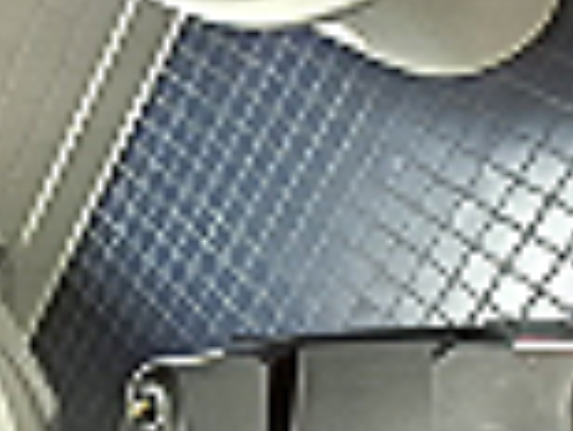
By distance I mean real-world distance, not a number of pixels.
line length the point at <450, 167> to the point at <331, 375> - 0.36 meters
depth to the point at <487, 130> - 0.87 meters
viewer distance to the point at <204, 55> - 1.22 meters
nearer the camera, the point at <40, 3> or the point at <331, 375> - The point at <331, 375>
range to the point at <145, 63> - 1.29 meters
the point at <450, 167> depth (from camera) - 0.90 meters
